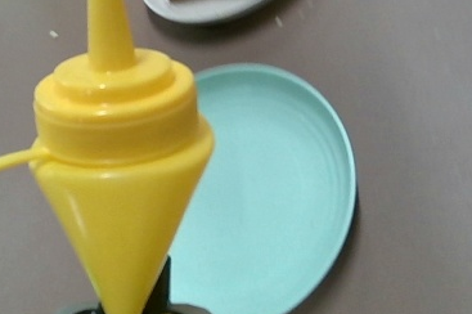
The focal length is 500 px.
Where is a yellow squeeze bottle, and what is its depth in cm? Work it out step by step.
Position in the image: (126, 139)
Edges: (44, 153), (191, 195)
Span in pixels = √((191 - 44)² + (195 - 153)²) = 153 px
Physical span ≈ 3.2 cm
Distance from the camera = focal length · physical span / span in pixels = 500 · 3.2 / 153 = 10.5 cm
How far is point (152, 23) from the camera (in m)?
0.510
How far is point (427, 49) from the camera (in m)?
0.351
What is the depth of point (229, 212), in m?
0.363
